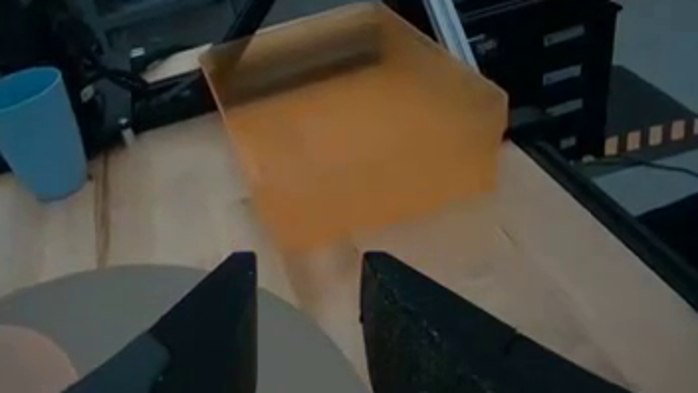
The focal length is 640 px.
- Looking at this photo, would you say the surface at 92,153 is nearer to the camera than the surface at 236,336? Answer in JSON.
- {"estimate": false}
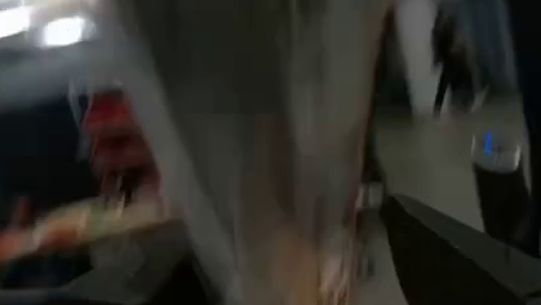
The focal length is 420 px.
- Looking at this photo, would you say the surface at 495,290 is nearer to the camera than the surface at 446,167? Answer in JSON.
- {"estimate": true}
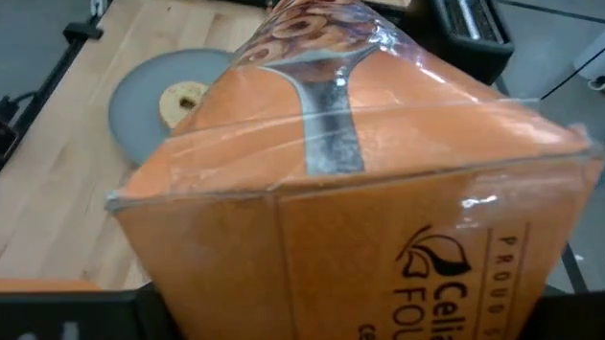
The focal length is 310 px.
- Looking at this photo, would you say the surface at 48,98 is nearer to the camera than the surface at 587,124? Answer in JSON.
- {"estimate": true}
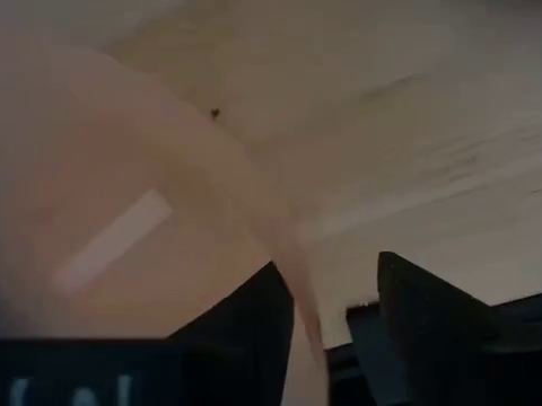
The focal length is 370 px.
- Looking at this photo, would you say the surface at 323,249 is nearer to the camera than the surface at 165,45? Answer in JSON.
- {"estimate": false}
